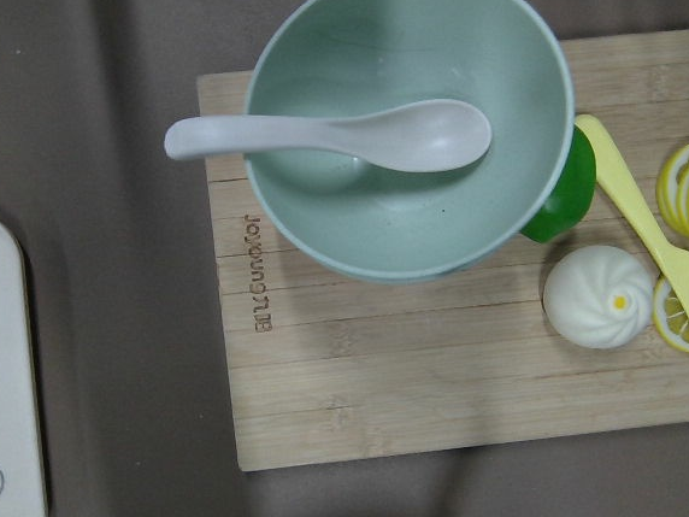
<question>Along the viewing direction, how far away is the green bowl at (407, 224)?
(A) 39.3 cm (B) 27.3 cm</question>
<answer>(B) 27.3 cm</answer>
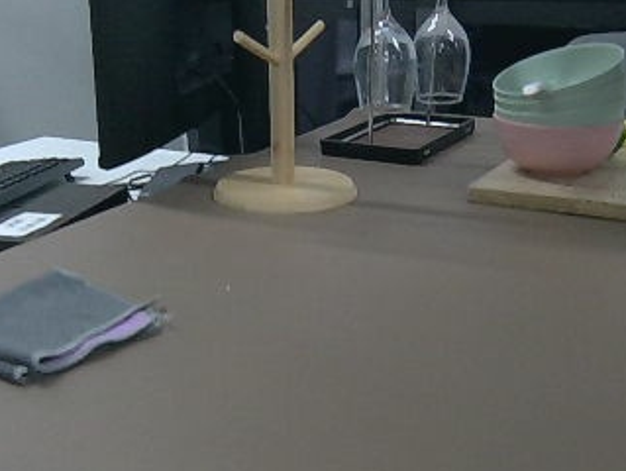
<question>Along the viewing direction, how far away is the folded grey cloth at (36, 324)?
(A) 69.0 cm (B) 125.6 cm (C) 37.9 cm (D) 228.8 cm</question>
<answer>(A) 69.0 cm</answer>
